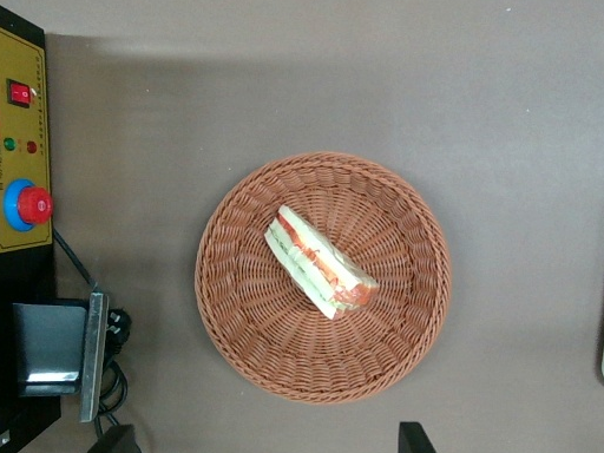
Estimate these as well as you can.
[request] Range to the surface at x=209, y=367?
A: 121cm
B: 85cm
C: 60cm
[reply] C
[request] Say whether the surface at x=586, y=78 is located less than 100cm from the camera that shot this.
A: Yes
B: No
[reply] A
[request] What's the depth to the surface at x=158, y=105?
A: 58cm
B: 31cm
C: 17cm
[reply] A
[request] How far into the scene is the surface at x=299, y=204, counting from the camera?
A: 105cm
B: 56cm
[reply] B
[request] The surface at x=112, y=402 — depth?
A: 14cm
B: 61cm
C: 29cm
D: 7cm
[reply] B
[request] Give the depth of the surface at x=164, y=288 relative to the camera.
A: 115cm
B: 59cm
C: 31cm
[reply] B
